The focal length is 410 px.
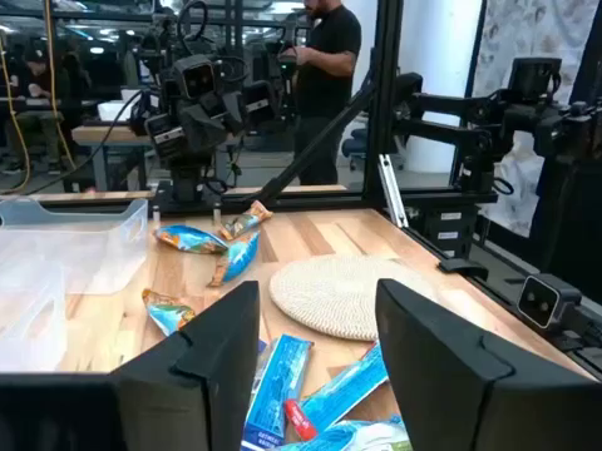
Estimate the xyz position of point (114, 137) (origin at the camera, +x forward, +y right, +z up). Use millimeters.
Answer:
(1844, -865, 410)

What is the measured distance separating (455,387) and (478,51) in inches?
139.08

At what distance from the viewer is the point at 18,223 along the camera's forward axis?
0.535 m

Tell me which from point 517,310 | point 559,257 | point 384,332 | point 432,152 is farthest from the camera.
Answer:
point 432,152

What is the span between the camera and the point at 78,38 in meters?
3.504

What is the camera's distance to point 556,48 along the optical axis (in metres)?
2.384

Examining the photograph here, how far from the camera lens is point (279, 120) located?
61.5 cm

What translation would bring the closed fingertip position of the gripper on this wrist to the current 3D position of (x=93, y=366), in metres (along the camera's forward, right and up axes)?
(0.240, -0.190, -0.105)

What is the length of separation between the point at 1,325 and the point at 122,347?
135mm

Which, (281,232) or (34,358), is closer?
(34,358)

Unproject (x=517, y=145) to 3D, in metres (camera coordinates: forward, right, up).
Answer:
(2.670, 1.393, 0.513)

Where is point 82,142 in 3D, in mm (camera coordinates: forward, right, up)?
(1839, -1018, 387)

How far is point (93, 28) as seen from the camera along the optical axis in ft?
11.484

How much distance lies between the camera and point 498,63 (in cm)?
285.6

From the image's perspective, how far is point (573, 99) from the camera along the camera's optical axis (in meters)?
2.269

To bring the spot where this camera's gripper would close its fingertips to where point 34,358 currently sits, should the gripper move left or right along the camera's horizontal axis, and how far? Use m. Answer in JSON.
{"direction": "left", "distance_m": 0.212}

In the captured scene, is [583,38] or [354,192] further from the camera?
[583,38]

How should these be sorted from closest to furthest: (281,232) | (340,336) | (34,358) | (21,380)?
(21,380), (34,358), (340,336), (281,232)

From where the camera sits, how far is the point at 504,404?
0.055 metres

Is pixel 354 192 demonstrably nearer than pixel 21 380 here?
No

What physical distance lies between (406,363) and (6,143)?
5.326 meters

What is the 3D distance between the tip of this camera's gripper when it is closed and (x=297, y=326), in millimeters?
325

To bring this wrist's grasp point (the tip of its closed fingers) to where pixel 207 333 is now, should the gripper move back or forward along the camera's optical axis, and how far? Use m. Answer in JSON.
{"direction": "back", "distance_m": 0.037}

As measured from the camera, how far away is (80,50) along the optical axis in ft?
11.604

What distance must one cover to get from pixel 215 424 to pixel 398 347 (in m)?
0.044

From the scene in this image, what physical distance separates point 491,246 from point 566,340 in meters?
2.755

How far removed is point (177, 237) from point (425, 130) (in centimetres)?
60.5
